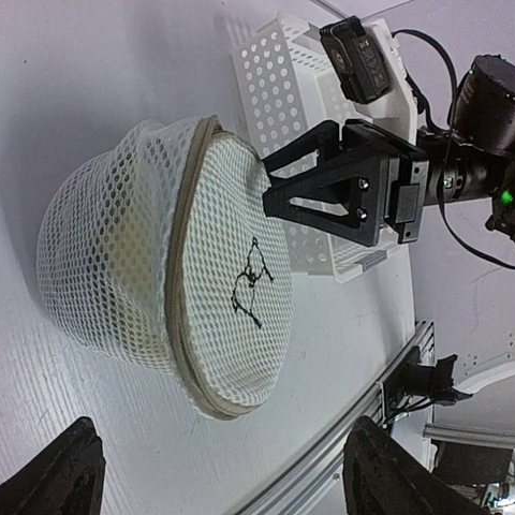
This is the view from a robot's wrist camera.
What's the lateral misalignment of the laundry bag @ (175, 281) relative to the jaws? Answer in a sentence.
That's 0.020 m to the left.
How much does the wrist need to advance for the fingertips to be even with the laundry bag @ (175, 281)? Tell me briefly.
Approx. 0.065 m.
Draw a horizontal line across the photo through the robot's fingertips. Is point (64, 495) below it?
Yes.
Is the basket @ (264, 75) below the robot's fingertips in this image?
No.
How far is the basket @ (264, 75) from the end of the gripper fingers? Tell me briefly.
0.356 m in a straight line.
